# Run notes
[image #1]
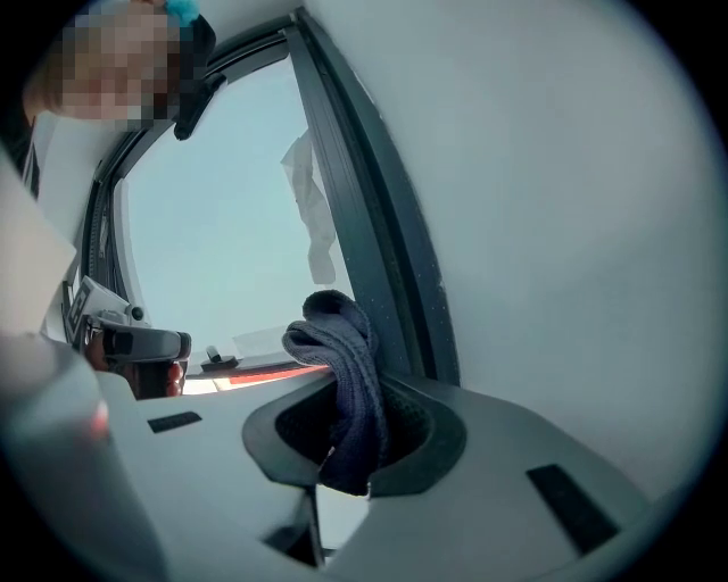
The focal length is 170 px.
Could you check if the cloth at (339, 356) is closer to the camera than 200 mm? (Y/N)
Y.

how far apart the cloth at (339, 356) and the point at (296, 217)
293 mm.

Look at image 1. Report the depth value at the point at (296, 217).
301 mm.

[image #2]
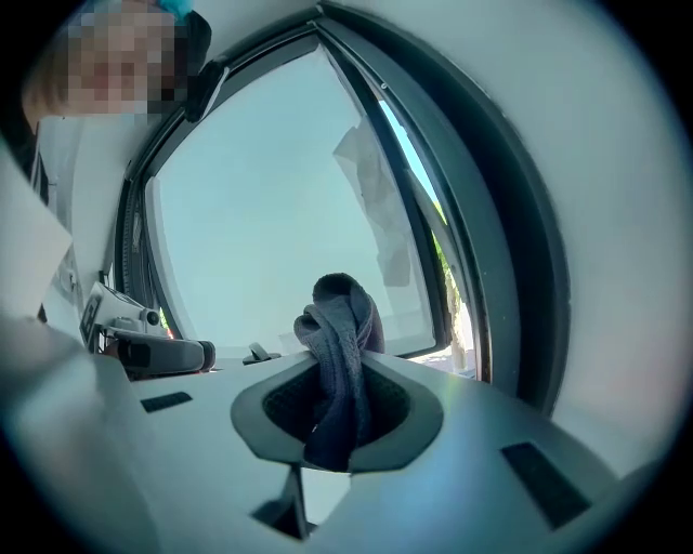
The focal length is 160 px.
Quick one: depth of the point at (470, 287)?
115 mm.

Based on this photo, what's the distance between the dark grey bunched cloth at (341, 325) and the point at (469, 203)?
125 mm.

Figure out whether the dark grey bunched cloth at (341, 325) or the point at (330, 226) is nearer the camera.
The dark grey bunched cloth at (341, 325).

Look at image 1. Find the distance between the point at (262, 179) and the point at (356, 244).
319 mm.

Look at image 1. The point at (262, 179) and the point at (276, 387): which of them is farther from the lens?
The point at (262, 179).

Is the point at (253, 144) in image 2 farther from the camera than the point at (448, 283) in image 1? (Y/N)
Y.

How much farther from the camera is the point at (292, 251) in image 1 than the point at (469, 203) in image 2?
216 mm.

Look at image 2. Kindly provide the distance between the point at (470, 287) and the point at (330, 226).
243 mm.

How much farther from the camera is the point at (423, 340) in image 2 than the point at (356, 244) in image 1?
144 mm.

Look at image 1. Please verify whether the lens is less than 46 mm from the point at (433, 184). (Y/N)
N.

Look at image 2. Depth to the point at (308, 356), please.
88 mm.

